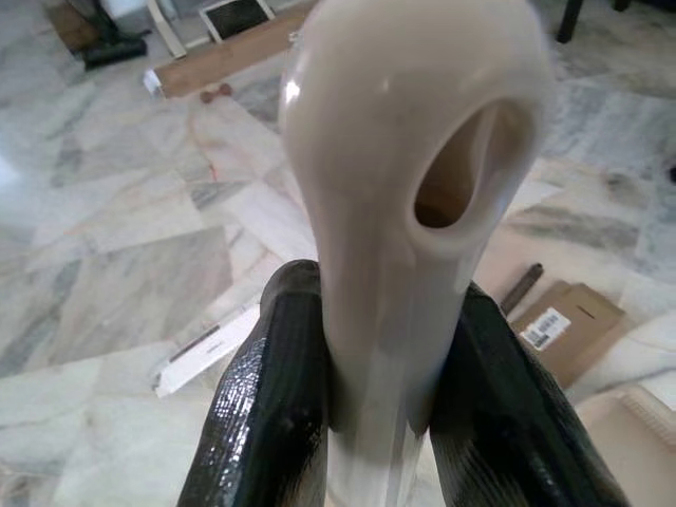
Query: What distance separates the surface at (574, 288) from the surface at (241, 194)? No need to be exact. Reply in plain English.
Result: The distance is about 0.83 m.
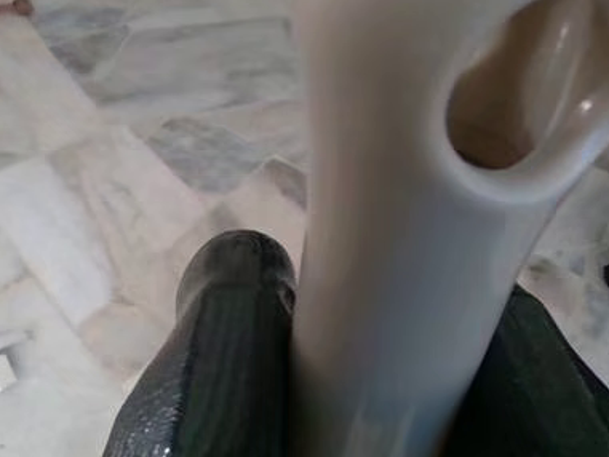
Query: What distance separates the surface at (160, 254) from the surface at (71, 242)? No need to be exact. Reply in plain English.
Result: The distance is about 0.14 m.
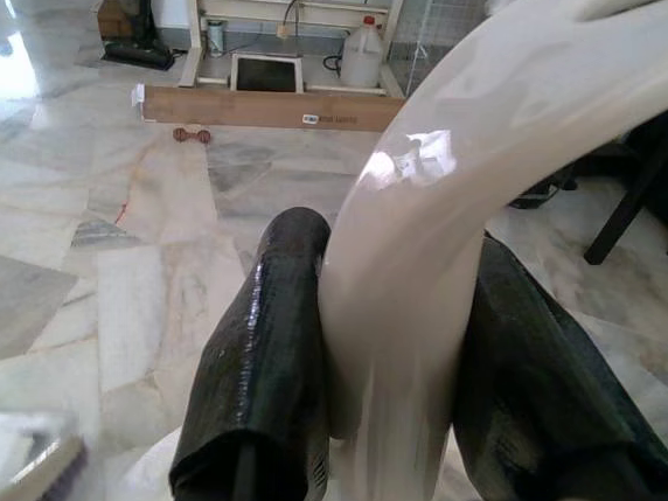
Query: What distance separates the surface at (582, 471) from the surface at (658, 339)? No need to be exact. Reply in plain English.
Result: The distance is about 1.19 m.
